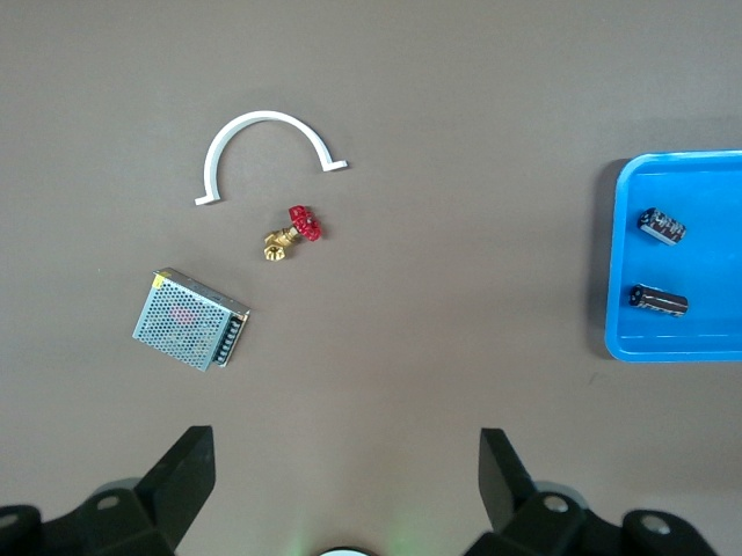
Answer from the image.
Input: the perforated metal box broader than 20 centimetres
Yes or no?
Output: No
